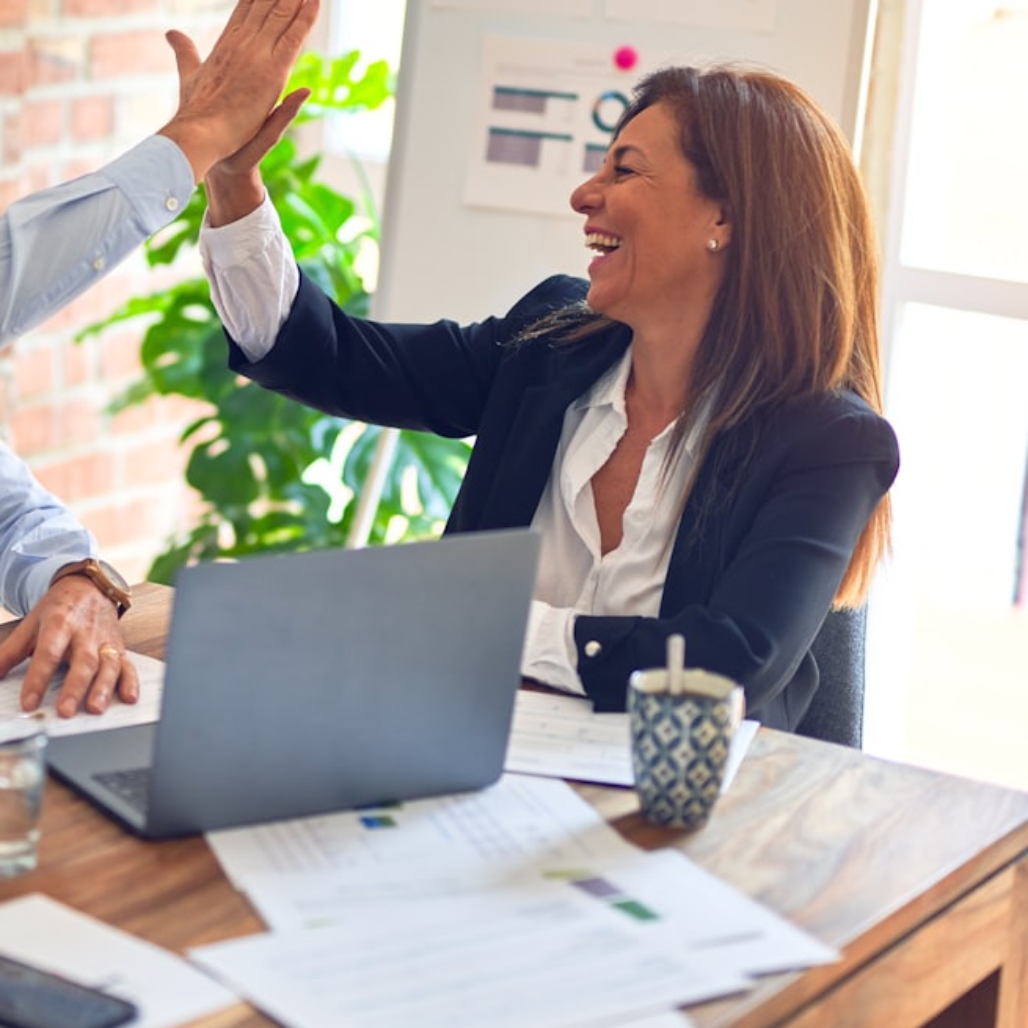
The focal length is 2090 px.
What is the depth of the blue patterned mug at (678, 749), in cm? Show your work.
Endpoints: (688, 667), (687, 831)
Real size ≈ 11.6 cm
Apparent size = √((688 − 687)² + (831 − 667)²) = 164 px
Distance = focal length × real size ÷ apparent size = 2090 × 11.6 ÷ 164 = 147.8 cm
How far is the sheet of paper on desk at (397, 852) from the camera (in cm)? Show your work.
Endpoints: (232, 884), (598, 812)
Real size ≈ 25.1 cm
Apparent size = √((598 − 232)² + (884 − 812)²) = 373 px
Distance = focal length × real size ÷ apparent size = 2090 × 25.1 ÷ 373 = 140.6 cm
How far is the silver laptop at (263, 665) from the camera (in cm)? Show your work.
Endpoints: (54, 739), (520, 680)
Real size ≈ 32.2 cm
Apparent size = √((520 − 54)² + (739 − 680)²) = 470 px
Distance = focal length × real size ÷ apparent size = 2090 × 32.2 ÷ 470 = 143.2 cm
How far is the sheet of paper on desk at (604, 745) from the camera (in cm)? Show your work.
Endpoints: (511, 731), (741, 761)
Real size ≈ 18.6 cm
Apparent size = √((741 − 511)² + (761 − 731)²) = 232 px
Distance = focal length × real size ÷ apparent size = 2090 × 18.6 ÷ 232 = 167.6 cm
